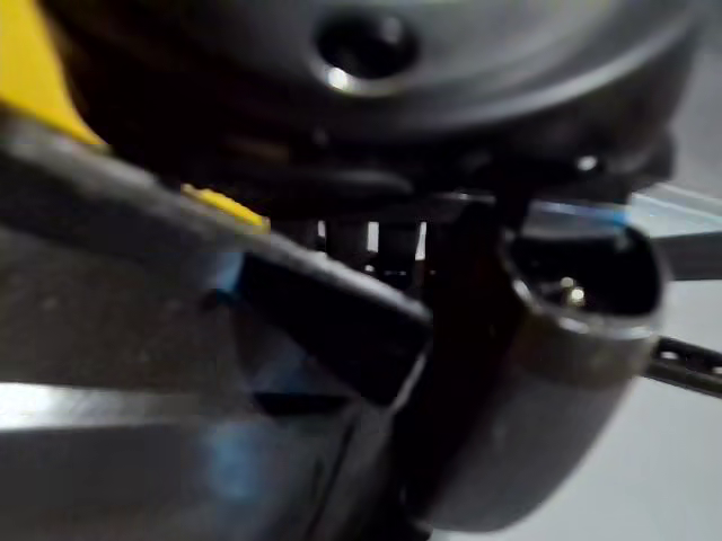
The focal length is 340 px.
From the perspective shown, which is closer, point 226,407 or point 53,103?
point 226,407

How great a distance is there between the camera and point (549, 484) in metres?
0.064

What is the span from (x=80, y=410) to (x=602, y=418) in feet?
0.264

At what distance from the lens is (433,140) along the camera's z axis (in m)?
0.047

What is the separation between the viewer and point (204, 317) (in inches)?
2.39

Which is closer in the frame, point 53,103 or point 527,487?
point 527,487

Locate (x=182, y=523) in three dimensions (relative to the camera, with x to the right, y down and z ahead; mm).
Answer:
(-36, 44, 63)

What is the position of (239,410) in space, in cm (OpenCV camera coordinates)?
(-2.5, 2.2, 6.2)

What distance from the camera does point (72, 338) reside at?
1.90 inches

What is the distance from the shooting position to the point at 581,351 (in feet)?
0.160

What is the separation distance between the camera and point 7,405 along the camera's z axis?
1.73 inches

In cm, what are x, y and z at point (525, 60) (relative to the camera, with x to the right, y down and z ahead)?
(1.9, -3.0, 4.3)

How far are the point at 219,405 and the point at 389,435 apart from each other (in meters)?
0.039

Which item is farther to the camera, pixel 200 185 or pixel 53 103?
pixel 53 103

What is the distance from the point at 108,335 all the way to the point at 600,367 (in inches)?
2.90

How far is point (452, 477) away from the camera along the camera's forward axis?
67mm

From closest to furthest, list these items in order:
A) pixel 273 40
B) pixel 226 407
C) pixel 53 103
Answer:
pixel 273 40
pixel 226 407
pixel 53 103

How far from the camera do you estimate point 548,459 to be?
0.195 feet

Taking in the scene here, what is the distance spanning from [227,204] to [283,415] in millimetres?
42

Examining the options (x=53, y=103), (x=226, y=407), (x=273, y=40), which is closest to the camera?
(x=273, y=40)

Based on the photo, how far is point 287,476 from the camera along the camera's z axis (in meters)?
0.074

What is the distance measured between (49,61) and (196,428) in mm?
131
